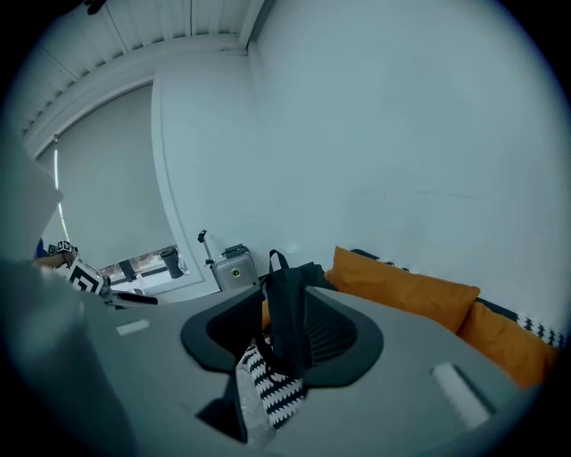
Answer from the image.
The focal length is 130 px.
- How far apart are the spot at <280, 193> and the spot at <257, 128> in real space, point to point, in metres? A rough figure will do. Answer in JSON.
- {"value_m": 0.69}
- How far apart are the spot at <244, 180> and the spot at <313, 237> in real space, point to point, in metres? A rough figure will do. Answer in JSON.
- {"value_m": 0.82}
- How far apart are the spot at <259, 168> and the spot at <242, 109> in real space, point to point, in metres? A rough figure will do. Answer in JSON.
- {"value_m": 0.64}
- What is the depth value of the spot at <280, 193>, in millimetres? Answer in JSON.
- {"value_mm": 1299}
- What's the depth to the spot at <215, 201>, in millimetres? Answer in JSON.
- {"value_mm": 1145}
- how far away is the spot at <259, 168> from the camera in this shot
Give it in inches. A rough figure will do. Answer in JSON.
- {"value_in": 49}
